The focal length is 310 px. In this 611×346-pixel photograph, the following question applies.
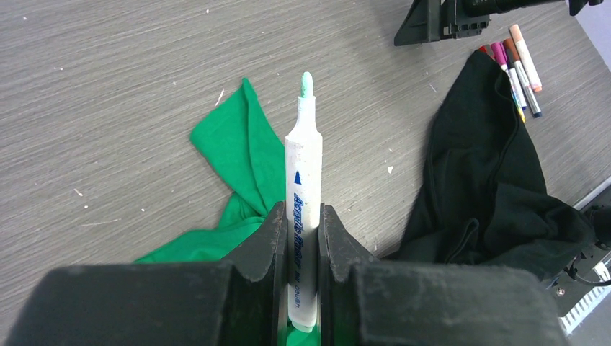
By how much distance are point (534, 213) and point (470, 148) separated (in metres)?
0.116

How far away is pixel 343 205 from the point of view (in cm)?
39.3

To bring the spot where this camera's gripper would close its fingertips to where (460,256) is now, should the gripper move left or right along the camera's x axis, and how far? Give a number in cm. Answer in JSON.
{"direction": "right", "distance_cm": 17.5}

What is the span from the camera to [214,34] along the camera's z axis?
40.1 cm

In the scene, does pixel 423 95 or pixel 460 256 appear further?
pixel 423 95

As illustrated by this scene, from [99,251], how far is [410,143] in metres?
0.399

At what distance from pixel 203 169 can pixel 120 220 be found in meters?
0.101

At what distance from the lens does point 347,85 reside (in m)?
0.432

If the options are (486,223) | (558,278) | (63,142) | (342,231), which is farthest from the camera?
(558,278)

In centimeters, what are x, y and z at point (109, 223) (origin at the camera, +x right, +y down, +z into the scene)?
(-20.7, 5.2, 32.6)

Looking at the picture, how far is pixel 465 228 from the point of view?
0.342 metres

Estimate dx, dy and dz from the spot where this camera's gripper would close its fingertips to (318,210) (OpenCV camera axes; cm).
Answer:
(0.7, -0.5, -3.8)

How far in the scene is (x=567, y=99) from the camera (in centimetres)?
53.2

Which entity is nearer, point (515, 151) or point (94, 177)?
point (94, 177)

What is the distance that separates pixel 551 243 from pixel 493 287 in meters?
0.430

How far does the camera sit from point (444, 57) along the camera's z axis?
0.485 meters

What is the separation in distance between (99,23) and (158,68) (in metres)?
0.087

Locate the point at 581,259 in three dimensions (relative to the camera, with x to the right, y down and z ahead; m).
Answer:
(0.400, 0.122, 0.446)

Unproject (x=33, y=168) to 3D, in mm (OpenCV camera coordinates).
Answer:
(-283, -7, 321)

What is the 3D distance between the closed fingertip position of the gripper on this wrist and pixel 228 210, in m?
0.214

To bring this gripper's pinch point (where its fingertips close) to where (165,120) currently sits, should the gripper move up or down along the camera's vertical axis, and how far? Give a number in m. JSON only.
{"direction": "up", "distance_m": 0.082}

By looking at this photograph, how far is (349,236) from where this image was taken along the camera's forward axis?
0.100 m

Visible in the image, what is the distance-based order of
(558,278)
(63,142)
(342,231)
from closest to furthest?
(342,231) < (63,142) < (558,278)

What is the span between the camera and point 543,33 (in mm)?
553

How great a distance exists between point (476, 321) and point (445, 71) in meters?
0.522

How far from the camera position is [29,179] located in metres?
0.318
